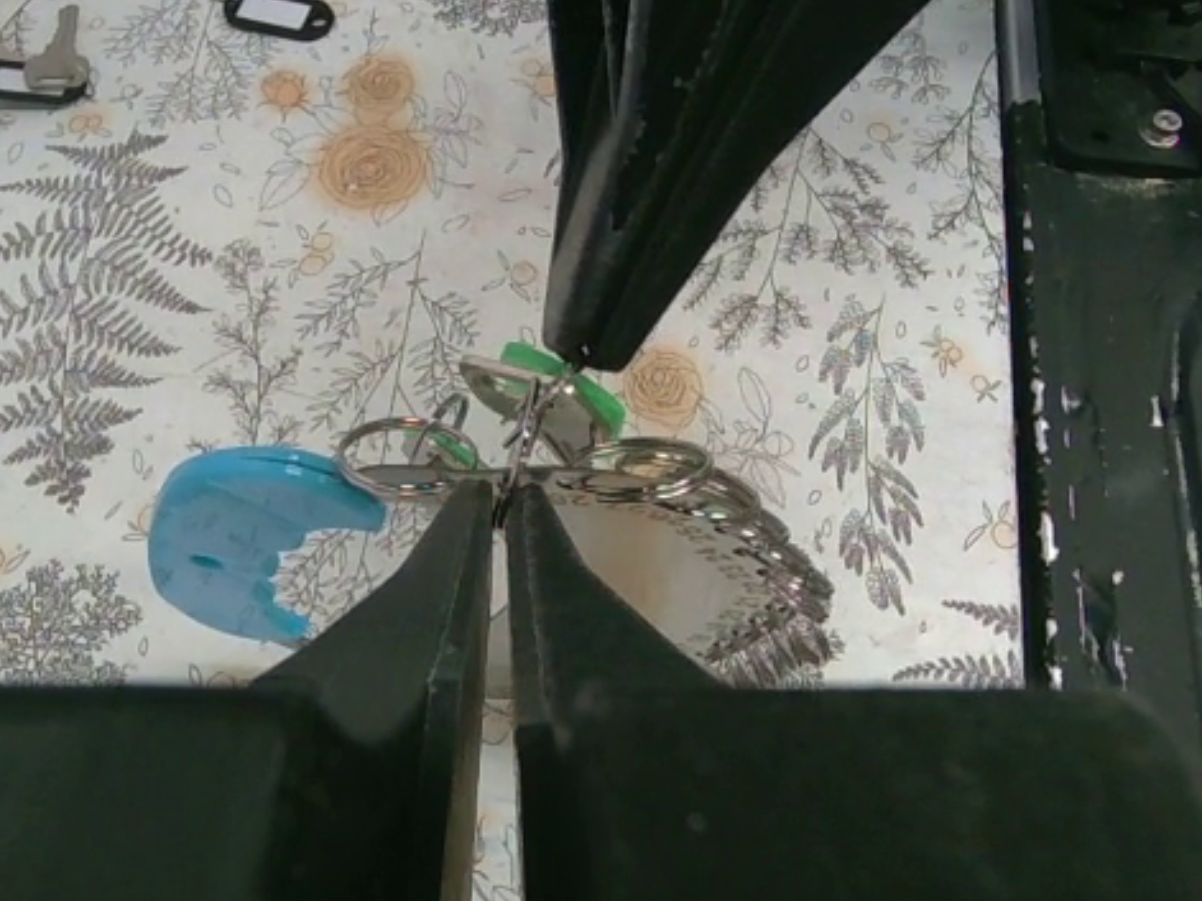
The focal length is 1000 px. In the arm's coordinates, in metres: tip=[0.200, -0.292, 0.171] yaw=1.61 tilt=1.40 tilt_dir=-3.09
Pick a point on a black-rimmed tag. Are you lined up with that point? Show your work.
Black-rimmed tag: at (266, 11)
Where the gripper would land, going straight down: (533, 711)
Offset right in the picture ~ -0.109 m
Offset up in the picture ~ 0.281 m
Picture right, in the arm's axes = (cos(yaw), sin(yaw)) = (cos(1.61), sin(1.61)) = (-0.039, 0.999)
Picture up, in the arm's axes = (-sin(yaw), cos(yaw)) = (-0.999, -0.039)
Move = offset right * picture right + offset up * picture up = -0.109 * (-0.039, 0.999) + 0.281 * (-0.999, -0.039) = (-0.276, -0.120) m
New position = tip + move = (0.200, -0.292) + (-0.276, -0.120) = (-0.076, -0.412) m
Distance to move = sqrt((-0.276)**2 + (-0.120)**2) = 0.301 m
Lined up (within 0.02 m)? 0.301 >= 0.02, so no
